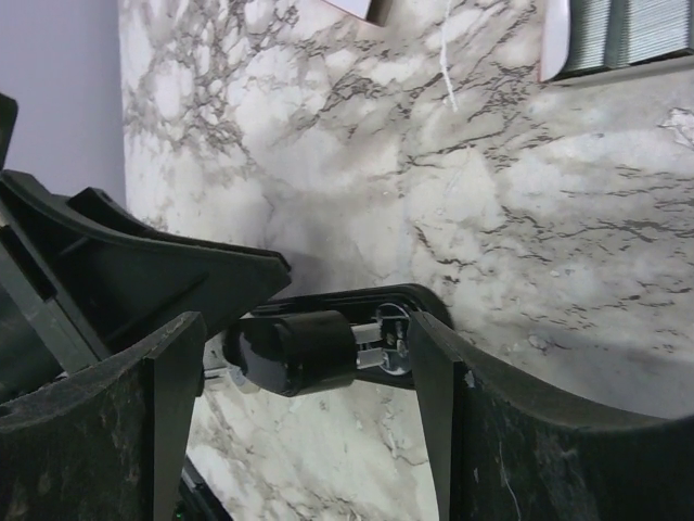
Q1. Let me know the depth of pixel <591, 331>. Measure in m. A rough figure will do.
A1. Looks like 0.14 m.

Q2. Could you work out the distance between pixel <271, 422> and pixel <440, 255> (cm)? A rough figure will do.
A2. 18 cm

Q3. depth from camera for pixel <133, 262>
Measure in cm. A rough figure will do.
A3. Somewhere near 19 cm.

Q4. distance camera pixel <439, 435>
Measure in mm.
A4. The depth is 111 mm.

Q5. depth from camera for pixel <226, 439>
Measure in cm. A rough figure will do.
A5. About 37 cm.

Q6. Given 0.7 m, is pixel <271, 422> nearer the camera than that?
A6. Yes.

